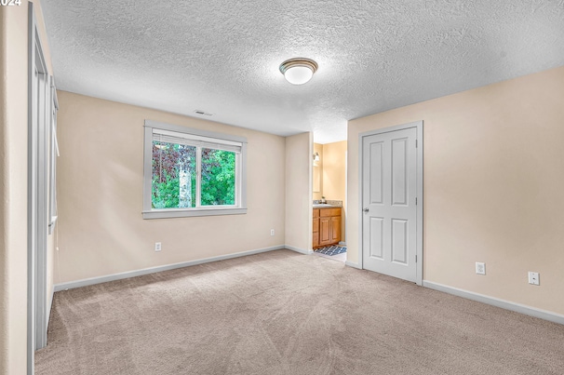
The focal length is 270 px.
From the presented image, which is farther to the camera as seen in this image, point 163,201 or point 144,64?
point 163,201

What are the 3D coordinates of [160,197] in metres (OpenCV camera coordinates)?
(-1.82, 0.16, 3.97)

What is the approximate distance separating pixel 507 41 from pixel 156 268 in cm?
456

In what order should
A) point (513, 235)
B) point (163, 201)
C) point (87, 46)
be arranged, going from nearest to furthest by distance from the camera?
1. point (87, 46)
2. point (513, 235)
3. point (163, 201)

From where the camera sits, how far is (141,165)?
3715mm

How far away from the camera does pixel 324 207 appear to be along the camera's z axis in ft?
18.6

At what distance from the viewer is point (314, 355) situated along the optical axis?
6.36ft

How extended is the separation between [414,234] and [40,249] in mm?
3818

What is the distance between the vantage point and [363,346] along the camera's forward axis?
2.06m

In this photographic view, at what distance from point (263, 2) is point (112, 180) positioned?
294 centimetres

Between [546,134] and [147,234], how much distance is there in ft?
15.4

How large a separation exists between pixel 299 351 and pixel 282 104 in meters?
2.84

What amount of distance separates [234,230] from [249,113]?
2025 mm

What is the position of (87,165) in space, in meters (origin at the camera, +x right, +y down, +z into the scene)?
(-2.41, -0.27, 3.29)

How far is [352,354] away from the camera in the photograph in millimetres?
1969

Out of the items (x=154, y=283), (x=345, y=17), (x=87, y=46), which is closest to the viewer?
(x=345, y=17)

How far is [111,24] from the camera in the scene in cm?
194

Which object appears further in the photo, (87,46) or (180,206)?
(180,206)

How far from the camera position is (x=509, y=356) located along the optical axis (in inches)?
77.9

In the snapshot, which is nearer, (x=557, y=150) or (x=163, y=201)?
(x=557, y=150)

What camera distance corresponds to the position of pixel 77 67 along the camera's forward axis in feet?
8.41

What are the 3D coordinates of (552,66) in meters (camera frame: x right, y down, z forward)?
(2.51, -1.12, 2.57)

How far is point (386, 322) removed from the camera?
2455 millimetres
